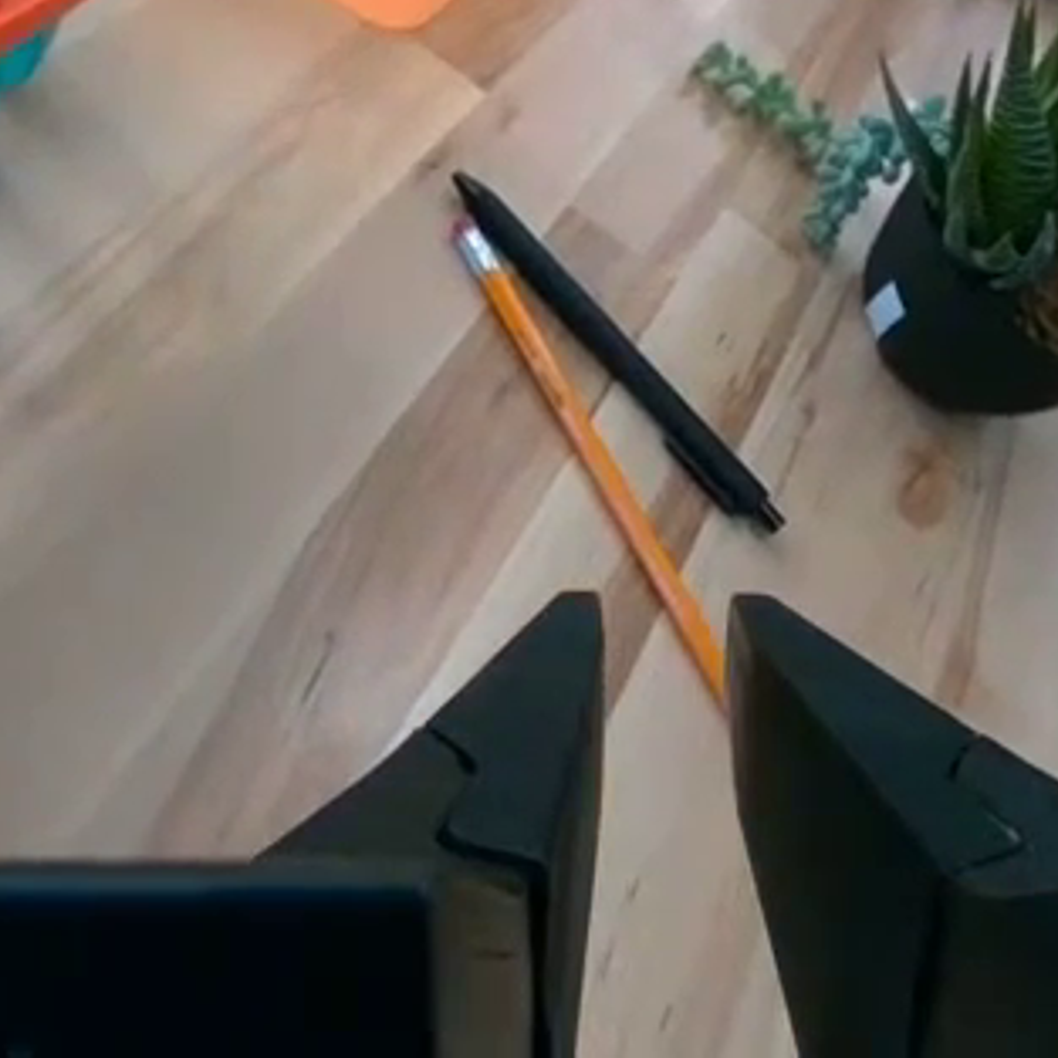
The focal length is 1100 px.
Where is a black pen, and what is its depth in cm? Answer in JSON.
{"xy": [698, 447], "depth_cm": 33.3}
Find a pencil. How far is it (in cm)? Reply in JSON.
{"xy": [481, 258], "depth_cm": 33.4}
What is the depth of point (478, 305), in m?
0.329
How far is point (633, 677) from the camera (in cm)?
29.2
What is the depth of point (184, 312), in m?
0.285
